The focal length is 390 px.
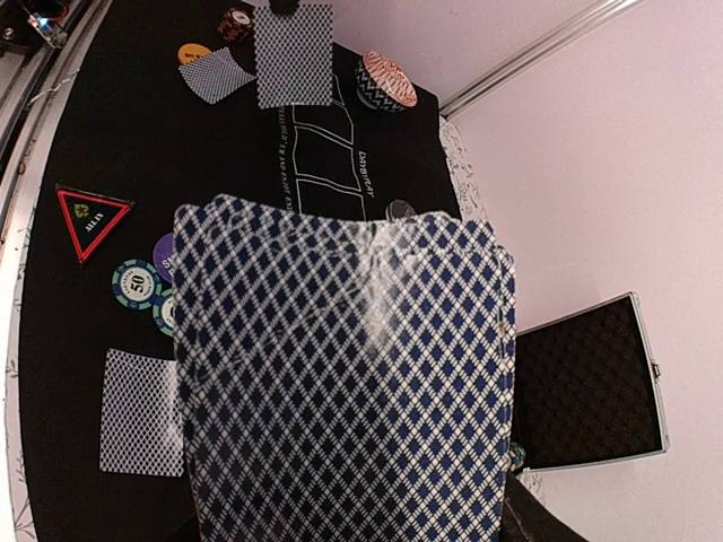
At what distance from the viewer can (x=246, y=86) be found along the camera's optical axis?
40.5 cm

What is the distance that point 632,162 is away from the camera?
52.0cm

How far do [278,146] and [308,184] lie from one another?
0.184 ft

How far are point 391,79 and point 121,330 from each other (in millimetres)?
516

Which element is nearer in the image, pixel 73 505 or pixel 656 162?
pixel 73 505

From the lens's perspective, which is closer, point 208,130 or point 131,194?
point 131,194

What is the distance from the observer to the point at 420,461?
6.4cm

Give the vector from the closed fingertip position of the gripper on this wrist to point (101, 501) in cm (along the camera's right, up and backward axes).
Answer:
(-17.3, -9.9, -8.5)

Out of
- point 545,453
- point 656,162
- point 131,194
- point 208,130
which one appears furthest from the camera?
point 656,162

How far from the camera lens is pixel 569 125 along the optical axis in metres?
0.61

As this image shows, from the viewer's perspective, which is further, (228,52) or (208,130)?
(228,52)

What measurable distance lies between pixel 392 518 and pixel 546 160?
2.360 ft

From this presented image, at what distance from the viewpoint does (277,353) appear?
0.06m

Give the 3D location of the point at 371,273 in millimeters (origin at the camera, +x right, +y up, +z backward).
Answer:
(1, -1, -75)

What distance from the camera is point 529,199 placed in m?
0.67

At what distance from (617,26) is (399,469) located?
0.85 metres

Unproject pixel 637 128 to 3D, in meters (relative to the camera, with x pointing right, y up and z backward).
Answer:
(0.469, 0.242, -0.512)

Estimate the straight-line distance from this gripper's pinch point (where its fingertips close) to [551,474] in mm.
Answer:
634

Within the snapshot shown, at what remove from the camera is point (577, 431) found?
0.42 meters

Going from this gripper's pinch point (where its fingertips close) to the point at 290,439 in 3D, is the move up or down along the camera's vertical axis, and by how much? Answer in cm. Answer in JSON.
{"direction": "up", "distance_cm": 2.4}

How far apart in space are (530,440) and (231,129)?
55.3cm

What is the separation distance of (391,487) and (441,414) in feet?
0.05

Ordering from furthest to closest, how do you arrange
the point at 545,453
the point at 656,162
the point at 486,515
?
the point at 656,162 → the point at 545,453 → the point at 486,515

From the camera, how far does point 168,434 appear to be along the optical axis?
0.751 ft

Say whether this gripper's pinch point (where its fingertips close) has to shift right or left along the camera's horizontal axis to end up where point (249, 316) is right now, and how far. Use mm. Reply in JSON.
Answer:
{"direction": "left", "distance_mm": 21}

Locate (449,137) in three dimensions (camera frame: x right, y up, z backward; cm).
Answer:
(17.8, 27.6, -75.9)

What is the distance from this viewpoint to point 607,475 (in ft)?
1.55
